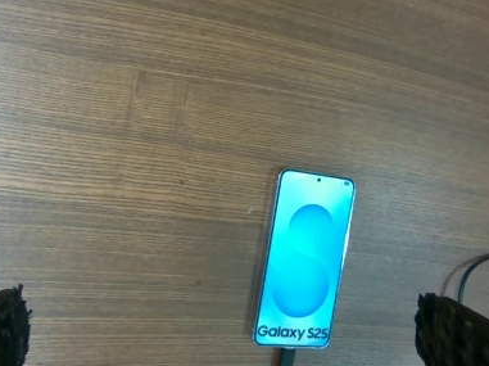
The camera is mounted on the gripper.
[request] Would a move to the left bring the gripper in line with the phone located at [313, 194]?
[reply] Nope.
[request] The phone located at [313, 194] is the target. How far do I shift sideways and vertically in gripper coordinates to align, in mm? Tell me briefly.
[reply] It's 69 millimeters right and 98 millimeters down.
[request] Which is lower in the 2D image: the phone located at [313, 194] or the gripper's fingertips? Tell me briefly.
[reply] In the 2D image, the gripper's fingertips appear lower than the phone located at [313, 194].
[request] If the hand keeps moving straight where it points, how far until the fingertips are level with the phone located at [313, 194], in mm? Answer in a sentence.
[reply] The forward distance from the fingertips along the gripper's pointing direction to the phone located at [313, 194] is 228 millimeters.
